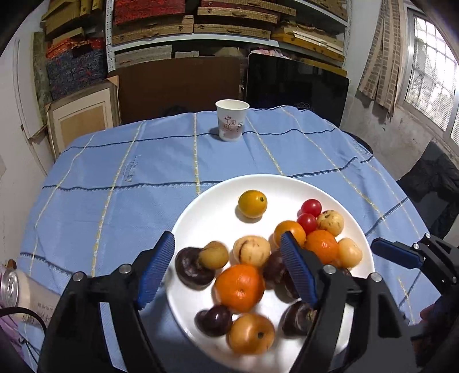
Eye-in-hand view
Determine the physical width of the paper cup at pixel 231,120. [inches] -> 2.3 in
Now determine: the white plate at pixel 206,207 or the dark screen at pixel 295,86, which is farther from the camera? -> The dark screen
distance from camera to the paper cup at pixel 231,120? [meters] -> 0.352 m
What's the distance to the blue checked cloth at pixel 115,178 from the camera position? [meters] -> 0.287 m
